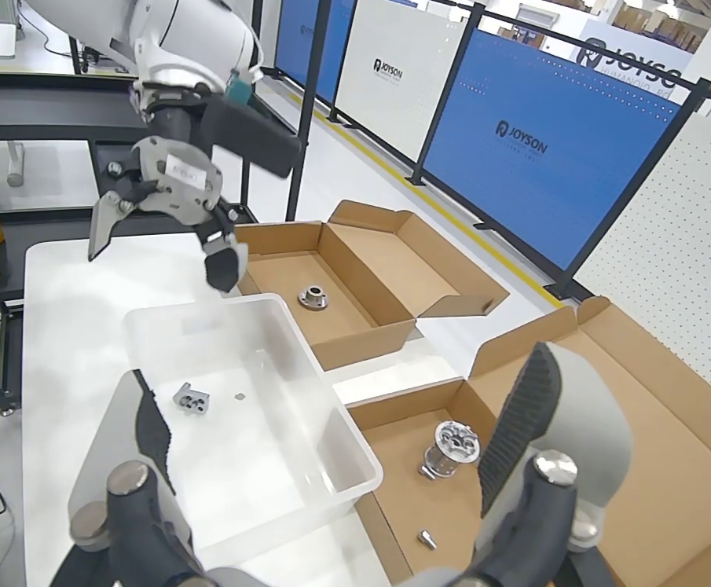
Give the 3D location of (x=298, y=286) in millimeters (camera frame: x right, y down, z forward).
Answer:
(-105, -7, 684)

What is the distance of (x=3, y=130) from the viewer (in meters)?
0.620

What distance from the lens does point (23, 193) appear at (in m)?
1.673

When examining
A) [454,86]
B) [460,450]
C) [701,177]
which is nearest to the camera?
[460,450]

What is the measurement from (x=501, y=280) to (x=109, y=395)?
189.4 centimetres

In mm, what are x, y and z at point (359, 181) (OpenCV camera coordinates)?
(20, -738, 2598)

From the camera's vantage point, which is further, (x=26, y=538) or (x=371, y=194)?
(x=371, y=194)

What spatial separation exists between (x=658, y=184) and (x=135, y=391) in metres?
2.152

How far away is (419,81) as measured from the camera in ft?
8.833

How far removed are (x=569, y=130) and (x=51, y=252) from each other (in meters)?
2.199

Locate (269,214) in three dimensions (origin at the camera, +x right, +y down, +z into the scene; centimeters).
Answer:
(-43.8, -38.6, 193.5)

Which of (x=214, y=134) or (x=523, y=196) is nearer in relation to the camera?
(x=214, y=134)

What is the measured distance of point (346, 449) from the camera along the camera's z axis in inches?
15.21

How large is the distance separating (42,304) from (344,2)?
3.690 meters

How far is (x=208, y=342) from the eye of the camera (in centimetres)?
51.8

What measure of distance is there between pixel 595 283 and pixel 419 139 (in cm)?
154.1

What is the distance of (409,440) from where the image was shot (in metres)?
0.484

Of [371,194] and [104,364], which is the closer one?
[104,364]

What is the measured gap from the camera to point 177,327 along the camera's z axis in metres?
0.480

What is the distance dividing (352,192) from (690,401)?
2160 millimetres

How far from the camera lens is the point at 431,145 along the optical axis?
2697 millimetres

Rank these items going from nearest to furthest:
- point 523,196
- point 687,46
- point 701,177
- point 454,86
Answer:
point 701,177, point 523,196, point 454,86, point 687,46

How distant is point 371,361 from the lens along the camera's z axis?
59.2cm
